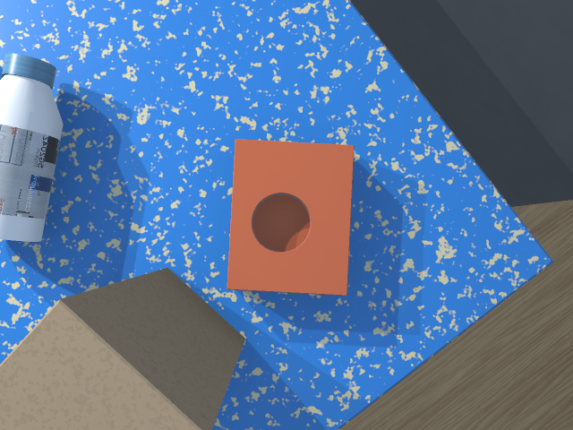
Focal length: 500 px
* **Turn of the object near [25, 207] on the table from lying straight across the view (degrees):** 80
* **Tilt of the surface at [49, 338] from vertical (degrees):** 90
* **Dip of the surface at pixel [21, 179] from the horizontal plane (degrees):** 44
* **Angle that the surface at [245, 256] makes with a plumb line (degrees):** 90
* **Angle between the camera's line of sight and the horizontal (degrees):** 88
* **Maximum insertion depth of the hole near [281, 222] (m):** 0.017
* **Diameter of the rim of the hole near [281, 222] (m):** 0.038
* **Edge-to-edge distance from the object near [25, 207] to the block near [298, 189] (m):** 0.115
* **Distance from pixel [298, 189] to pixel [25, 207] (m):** 0.170
